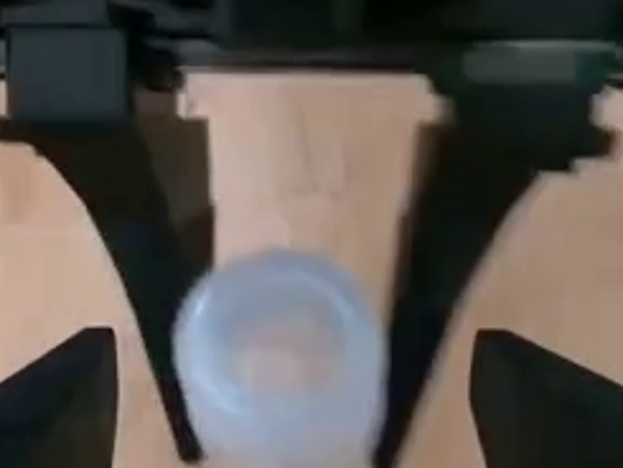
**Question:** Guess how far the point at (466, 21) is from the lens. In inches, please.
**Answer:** 5.6 in

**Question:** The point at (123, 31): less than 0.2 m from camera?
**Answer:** Yes

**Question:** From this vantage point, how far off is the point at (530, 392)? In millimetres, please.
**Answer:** 92 mm

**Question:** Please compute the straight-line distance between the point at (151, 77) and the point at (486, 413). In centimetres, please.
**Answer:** 8.3 cm

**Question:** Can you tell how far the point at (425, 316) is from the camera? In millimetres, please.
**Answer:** 150 mm

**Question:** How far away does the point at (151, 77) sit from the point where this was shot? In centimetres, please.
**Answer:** 14.8 cm

